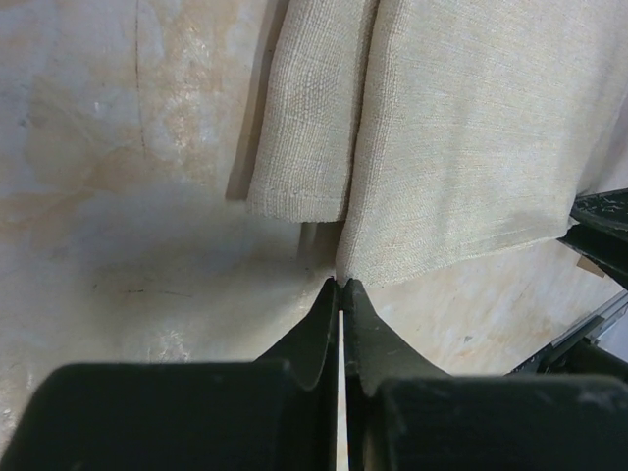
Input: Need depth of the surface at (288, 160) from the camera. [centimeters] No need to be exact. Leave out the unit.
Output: 12
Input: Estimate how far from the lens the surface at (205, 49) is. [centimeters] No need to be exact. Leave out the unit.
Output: 10
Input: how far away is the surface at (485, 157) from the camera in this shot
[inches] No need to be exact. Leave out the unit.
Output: 7
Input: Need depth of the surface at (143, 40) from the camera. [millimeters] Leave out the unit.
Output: 88
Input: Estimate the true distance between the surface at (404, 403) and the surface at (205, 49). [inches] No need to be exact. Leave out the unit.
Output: 4
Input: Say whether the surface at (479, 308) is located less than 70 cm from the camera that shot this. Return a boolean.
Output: true
